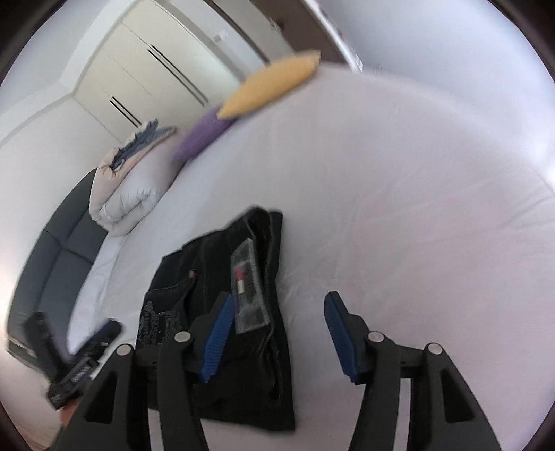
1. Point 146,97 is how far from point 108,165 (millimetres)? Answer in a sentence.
The segment joining point 108,165 and point 146,97 has a length of 1716 millimeters.
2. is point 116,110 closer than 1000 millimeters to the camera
Nope
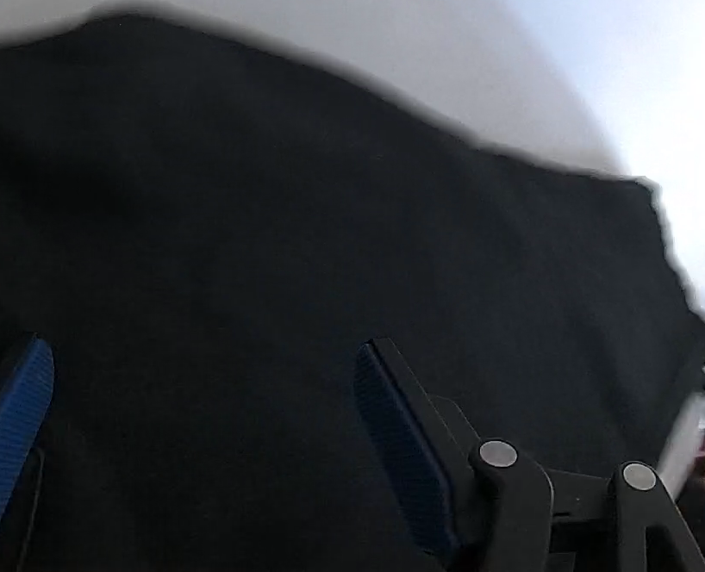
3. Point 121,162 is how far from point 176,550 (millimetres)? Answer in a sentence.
The segment joining point 176,550 and point 121,162 has a length of 113 millimeters.
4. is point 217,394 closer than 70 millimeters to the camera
Nope
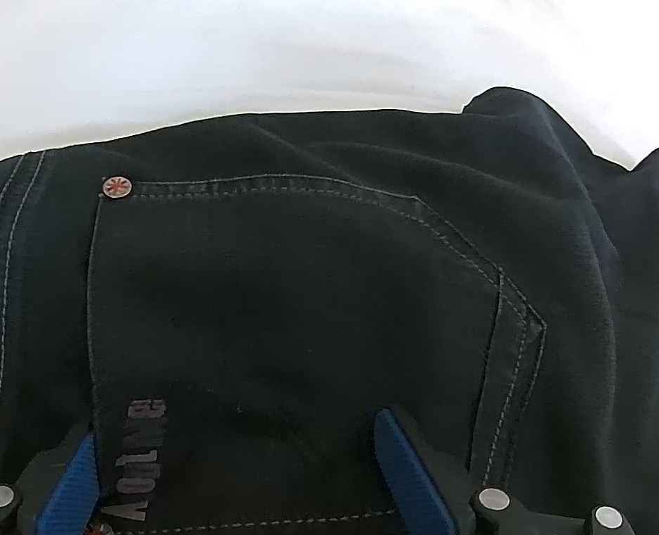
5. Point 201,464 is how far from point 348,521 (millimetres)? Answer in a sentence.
The segment joining point 348,521 and point 201,464 has a length of 46 millimeters.
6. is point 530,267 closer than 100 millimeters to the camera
Nope
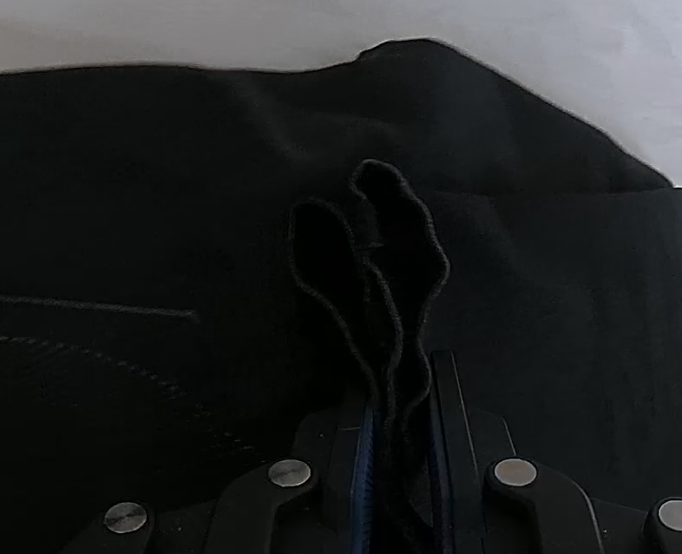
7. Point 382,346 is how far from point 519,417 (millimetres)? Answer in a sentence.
The segment joining point 519,417 and point 382,346 has a length of 64 millimeters.
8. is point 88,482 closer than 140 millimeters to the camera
Yep
